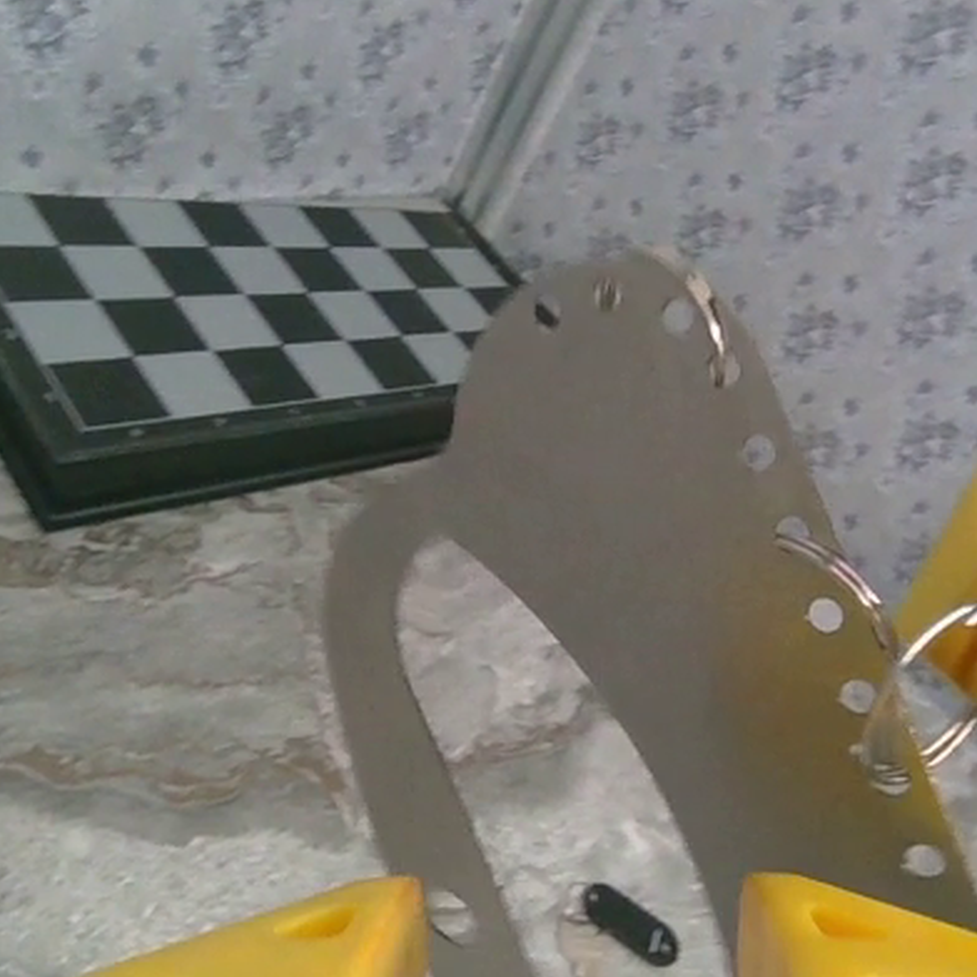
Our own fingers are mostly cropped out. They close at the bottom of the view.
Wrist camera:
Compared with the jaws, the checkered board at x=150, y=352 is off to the left.
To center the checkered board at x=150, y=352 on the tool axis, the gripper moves 19.9 cm left and 3.4 cm down.
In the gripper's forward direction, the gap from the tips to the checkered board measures 38.0 cm.
